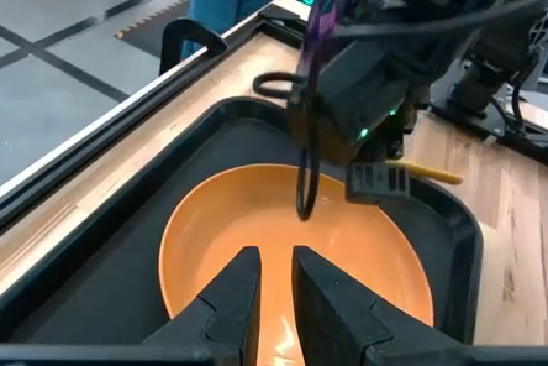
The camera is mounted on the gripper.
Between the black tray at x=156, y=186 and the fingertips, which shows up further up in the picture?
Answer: The black tray at x=156, y=186 is further up in the picture.
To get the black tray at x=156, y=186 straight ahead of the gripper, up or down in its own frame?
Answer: It's down in the gripper's frame.
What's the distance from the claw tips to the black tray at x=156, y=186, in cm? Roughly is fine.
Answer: 33 cm, roughly.
